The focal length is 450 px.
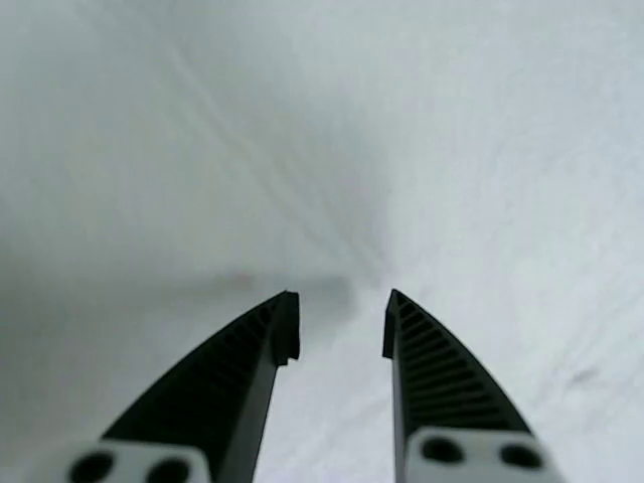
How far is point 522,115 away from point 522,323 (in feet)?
0.223

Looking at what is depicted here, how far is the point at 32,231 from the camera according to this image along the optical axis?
0.438 ft

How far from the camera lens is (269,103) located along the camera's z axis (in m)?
0.142

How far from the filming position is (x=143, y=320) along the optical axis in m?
0.136

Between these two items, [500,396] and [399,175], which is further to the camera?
[399,175]

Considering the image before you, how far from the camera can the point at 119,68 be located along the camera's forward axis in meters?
0.138

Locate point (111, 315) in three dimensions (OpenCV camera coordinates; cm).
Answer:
(-6.3, 2.2, 13.5)

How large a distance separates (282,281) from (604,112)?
122 millimetres

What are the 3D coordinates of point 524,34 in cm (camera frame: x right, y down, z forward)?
(6.7, -6.8, 15.2)

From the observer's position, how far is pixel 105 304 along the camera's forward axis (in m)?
0.135

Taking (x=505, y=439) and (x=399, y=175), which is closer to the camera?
(x=505, y=439)

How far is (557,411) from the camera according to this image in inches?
5.81

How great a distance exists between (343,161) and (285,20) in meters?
0.048

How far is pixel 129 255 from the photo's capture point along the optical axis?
136 millimetres

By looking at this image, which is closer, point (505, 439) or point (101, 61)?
point (505, 439)

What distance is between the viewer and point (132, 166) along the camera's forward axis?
0.137m

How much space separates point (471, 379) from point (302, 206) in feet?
0.235

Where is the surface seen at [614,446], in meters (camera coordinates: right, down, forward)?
(0.096, 0.068, 0.149)

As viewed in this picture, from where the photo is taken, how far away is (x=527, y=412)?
146 millimetres

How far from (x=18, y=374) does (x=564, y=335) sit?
0.551 ft
